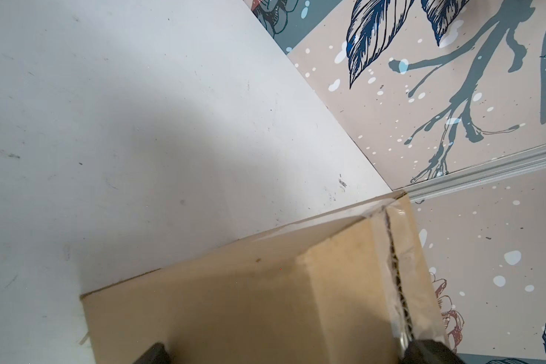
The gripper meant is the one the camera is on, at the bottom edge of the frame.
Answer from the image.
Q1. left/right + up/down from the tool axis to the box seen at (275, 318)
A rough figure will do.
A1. left 0 cm / up 3 cm

